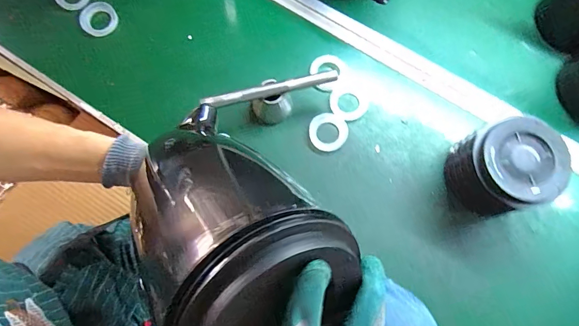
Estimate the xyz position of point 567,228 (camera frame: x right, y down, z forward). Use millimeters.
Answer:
(414, 97, 555)

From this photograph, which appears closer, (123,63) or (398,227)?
(398,227)

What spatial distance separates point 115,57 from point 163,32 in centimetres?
11.7

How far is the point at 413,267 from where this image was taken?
514mm

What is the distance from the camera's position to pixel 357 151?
0.580 metres

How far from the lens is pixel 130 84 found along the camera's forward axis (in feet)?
2.534

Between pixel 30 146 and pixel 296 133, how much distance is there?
0.348m

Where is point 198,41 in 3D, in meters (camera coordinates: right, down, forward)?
(-0.174, -0.232, 0.716)

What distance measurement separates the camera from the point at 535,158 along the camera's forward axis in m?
0.482

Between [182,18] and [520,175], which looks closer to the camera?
[520,175]

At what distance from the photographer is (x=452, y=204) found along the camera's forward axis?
1.812 ft

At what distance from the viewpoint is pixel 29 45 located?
0.715m

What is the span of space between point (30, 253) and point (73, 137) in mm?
174

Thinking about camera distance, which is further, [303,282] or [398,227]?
[398,227]

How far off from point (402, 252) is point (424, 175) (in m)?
0.126

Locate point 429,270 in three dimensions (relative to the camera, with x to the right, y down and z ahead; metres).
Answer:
(0.192, 0.148, 0.513)

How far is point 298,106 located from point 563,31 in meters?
0.440

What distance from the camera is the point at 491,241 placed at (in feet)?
1.766

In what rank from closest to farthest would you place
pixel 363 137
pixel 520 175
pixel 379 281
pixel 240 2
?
pixel 379 281, pixel 520 175, pixel 363 137, pixel 240 2

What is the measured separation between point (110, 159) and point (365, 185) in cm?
35.6

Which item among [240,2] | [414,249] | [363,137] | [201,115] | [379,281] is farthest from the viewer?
[240,2]

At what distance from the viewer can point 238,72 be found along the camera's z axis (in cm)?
76.7

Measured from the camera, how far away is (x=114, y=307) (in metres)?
0.399
